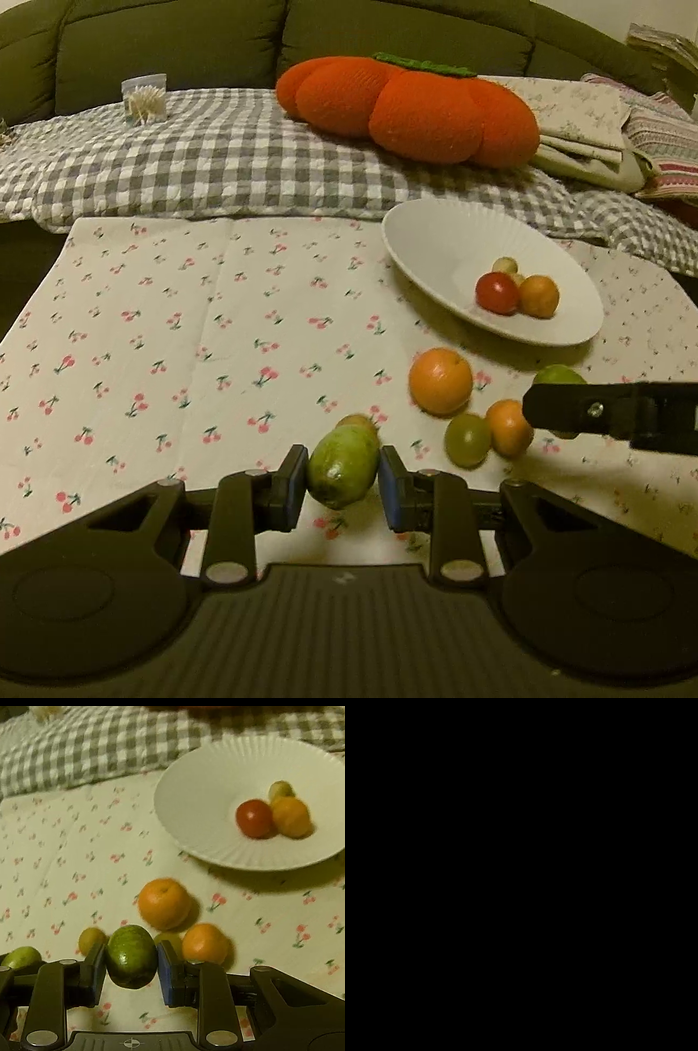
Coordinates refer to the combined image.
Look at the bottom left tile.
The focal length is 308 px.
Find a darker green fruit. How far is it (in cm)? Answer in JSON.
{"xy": [131, 956], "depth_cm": 12.6}
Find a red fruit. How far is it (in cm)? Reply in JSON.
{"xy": [254, 818], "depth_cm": 25.1}
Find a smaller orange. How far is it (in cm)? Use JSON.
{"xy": [205, 943], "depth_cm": 19.6}
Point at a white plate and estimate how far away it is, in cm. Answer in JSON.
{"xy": [198, 788], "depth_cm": 31.2}
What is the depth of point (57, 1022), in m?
0.063
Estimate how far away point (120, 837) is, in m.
0.342
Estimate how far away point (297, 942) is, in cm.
19.6
